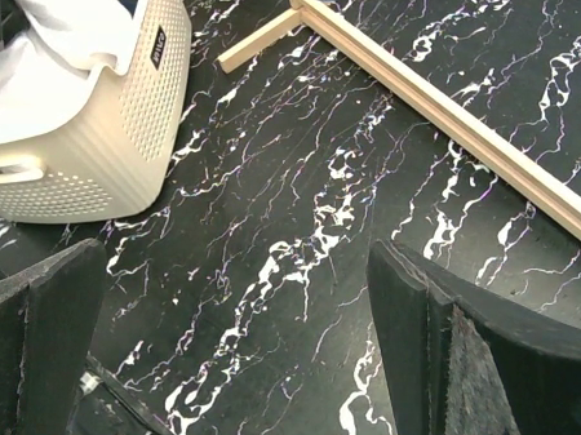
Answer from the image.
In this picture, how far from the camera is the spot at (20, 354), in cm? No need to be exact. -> 10 cm
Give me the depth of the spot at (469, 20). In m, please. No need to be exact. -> 0.64 m
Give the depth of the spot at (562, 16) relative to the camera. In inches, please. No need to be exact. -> 24 in
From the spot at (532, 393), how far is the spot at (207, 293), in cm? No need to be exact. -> 48 cm
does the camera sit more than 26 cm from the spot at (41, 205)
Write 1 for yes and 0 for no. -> 1
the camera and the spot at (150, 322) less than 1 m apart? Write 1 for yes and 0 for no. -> 1
